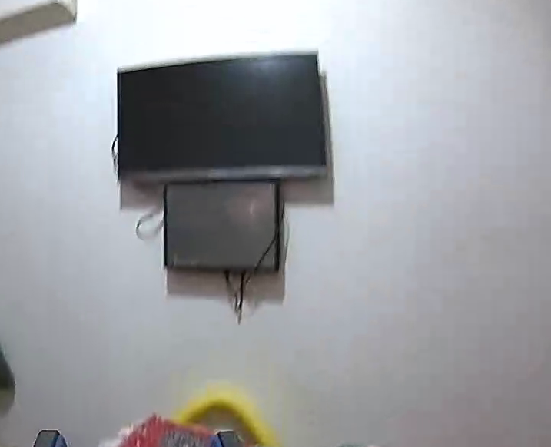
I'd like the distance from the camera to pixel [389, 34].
1.64 metres
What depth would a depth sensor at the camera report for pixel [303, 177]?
1.56 metres
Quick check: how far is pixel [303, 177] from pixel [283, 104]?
0.25 metres
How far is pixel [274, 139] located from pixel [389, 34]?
0.62 metres
